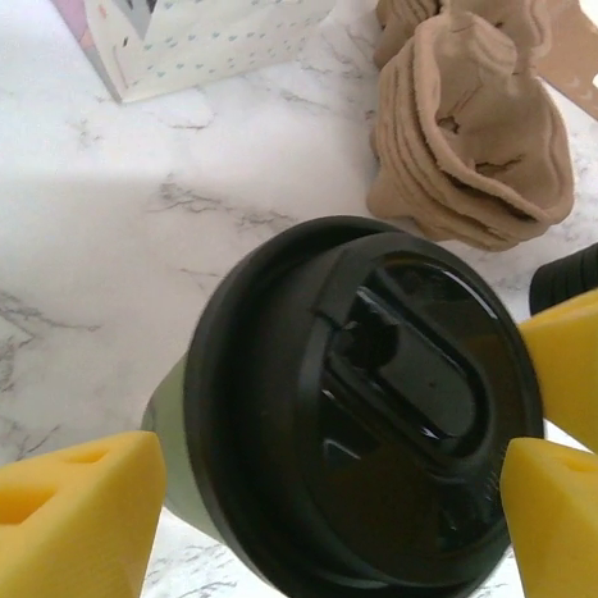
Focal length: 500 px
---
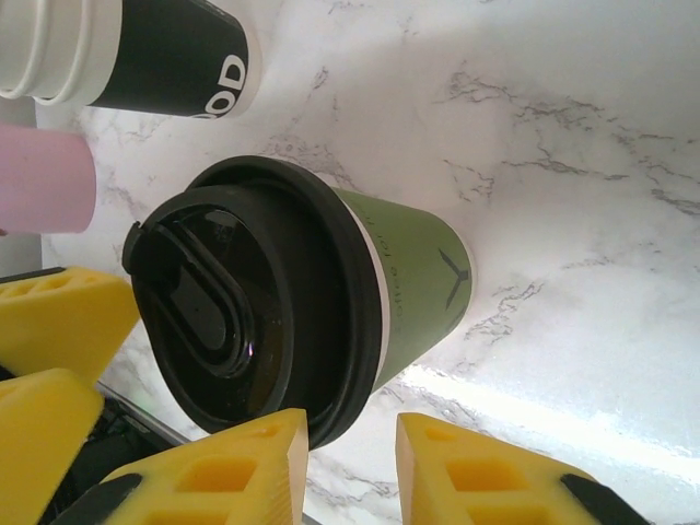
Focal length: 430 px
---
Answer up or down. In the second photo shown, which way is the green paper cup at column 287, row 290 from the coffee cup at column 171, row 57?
down
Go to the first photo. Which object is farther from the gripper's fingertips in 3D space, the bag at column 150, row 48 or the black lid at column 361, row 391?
the bag
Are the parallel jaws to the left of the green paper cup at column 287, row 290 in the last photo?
no
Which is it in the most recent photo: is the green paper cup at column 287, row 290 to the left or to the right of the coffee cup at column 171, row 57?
right
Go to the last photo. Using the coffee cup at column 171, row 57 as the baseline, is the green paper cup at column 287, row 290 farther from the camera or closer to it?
closer
